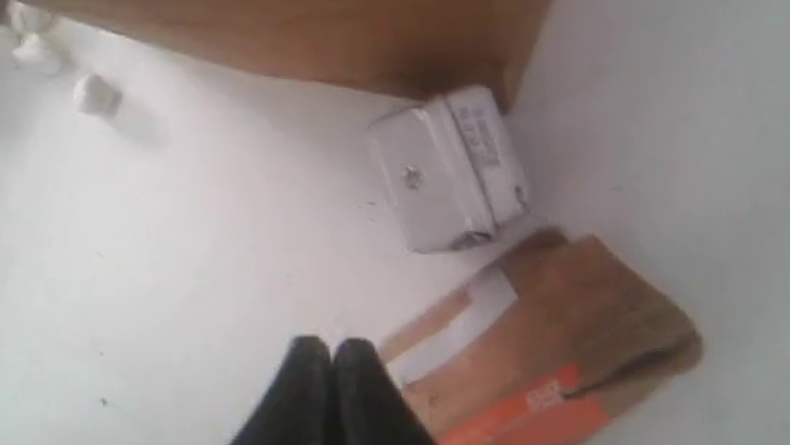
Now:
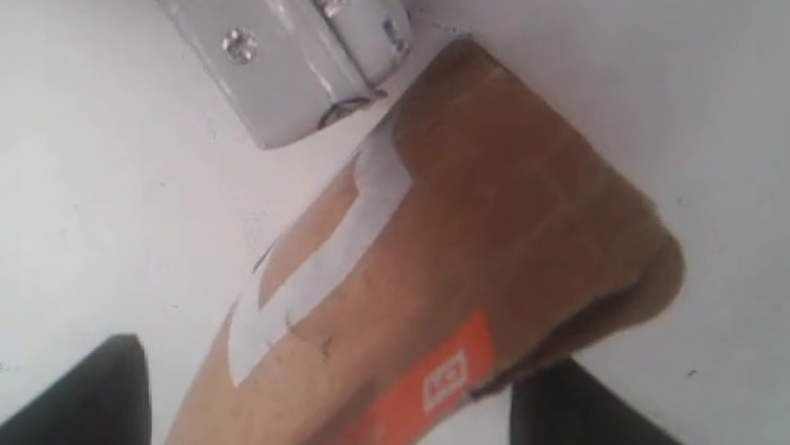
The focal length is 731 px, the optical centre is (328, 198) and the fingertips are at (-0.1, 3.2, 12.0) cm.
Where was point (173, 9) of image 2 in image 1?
[374, 142]
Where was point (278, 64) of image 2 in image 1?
[437, 196]
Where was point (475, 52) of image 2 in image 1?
[560, 237]
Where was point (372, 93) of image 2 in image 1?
[495, 233]
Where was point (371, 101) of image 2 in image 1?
[491, 241]
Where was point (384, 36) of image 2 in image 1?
[514, 196]
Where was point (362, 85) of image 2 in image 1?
[491, 225]
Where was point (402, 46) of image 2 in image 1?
[525, 206]
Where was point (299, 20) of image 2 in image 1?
[458, 170]
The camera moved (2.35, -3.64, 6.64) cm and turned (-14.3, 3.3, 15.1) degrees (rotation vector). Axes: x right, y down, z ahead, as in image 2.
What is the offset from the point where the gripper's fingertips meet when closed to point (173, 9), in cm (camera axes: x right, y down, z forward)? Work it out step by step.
Same point in image 1: (374, 142)
Lens distortion: small
Without the rotation = (374, 142) rotated by (14.3, -3.3, -15.1) degrees = (292, -52)
Shift in x = 292 - 173 = 119 px
Pixels from centre = 292 - 328 = -36 px
Depth = (focal length * move right - pixels from centre * move ahead) / shift = (731 * 2.35 - (-36) * 6.64) / 119 = (1717.85 - (-239.04)) / 119 = 1956.89 / 119 = 16.4 cm
Right of the camera = (x - centre x) * depth / focal length = (173 - 328) * 16.4 / 731 = -3.5 cm
Down from the camera = (y - centre y) * depth / focal length = (9 - 198) * 16.4 / 731 = -4.2 cm
From the fingertips = (right, down, depth) - fingertips = (-3.5, -4.2, 16.4) - (-0.1, 3.2, 12.0) = (-3.4, -7.4, 4.4) cm
Between the fingers? no
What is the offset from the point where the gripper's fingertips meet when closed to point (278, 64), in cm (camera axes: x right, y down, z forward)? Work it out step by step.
Same point in image 1: (437, 196)
Lens distortion: small
Without the rotation = (437, 196) rotated by (14.3, -3.3, -15.1) degrees = (369, -12)
Shift in x = 369 - 278 = 91 px
Pixels from centre = 369 - 328 = 41 px
Depth = (focal length * move right - pixels from centre * move ahead) / shift = (731 * 2.35 - 41 * 6.64) / 91 = (1717.85 - 272.24) / 91 = 1445.61 / 91 = 15.9 cm
Right of the camera = (x - centre x) * depth / focal length = (278 - 328) * 15.9 / 731 = -1.1 cm
Down from the camera = (y - centre y) * depth / focal length = (64 - 198) * 15.9 / 731 = -2.9 cm
From the fingertips = (right, down, depth) - fingertips = (-1.1, -2.9, 15.9) - (-0.1, 3.2, 12.0) = (-1.0, -6.1, 3.9) cm
Between the fingers? no
